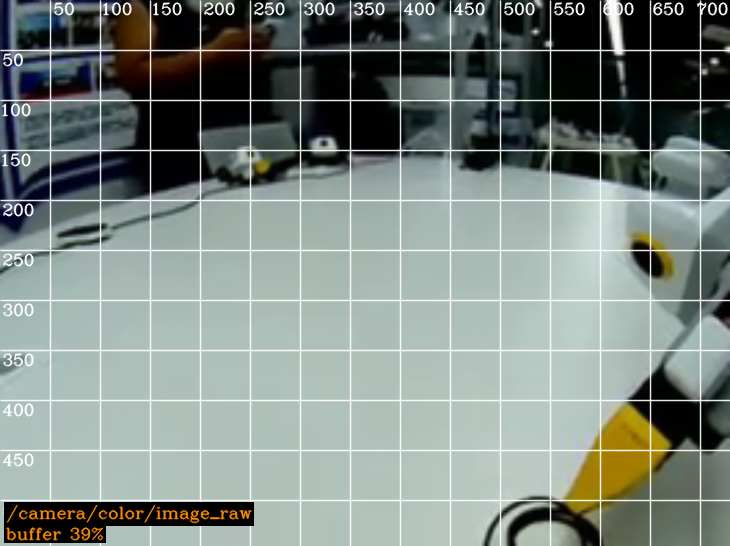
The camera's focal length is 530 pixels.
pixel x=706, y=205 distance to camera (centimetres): 21.4
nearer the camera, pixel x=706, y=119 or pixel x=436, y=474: pixel x=436, y=474
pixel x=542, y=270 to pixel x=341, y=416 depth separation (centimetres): 27.4
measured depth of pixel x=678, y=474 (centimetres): 24.7
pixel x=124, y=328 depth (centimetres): 44.7
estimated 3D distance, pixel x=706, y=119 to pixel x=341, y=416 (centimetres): 632.6
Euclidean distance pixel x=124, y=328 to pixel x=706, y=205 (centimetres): 44.7
